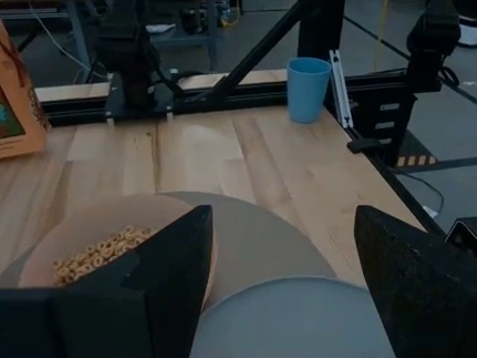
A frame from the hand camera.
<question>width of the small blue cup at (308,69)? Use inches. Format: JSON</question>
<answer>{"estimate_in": 2.7}</answer>
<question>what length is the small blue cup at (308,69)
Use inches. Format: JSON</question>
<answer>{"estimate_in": 4.6}</answer>
